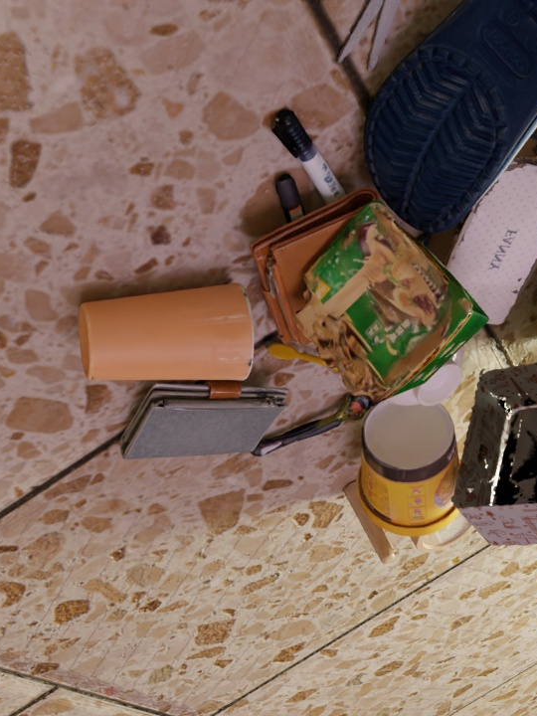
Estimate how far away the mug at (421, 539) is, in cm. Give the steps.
Endpoints: (343, 491), (470, 527)
Actual size: about 14.9 cm
Apparent size = sqrt((470 - 343)^2 + (527 - 491)^2) = 132 px
Focal length: about 910 px
Depth = focal length * actual size / apparent size = 910 * 14.9 / 132 = 102.7 cm
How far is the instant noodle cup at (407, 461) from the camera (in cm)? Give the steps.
Endpoints: (405, 405), (405, 535)
Actual size: about 13.5 cm
Apparent size = 535 - 405 = 130 px
Depth = focal length * actual size / apparent size = 910 * 13.5 / 130 = 94.5 cm
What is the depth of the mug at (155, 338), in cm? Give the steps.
Endpoints: (78, 331), (253, 331)
Actual size: about 13.5 cm
Apparent size = 253 - 78 = 175 px
Depth = focal length * actual size / apparent size = 910 * 13.5 / 175 = 70.2 cm
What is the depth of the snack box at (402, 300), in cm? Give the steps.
Endpoints: (324, 248), (437, 370)
Actual size: about 12.8 cm
Apparent size = sqrt((437 - 324)^2 + (370 - 248)^2) = 166 px
Depth = focal length * actual size / apparent size = 910 * 12.8 / 166 = 70.2 cm
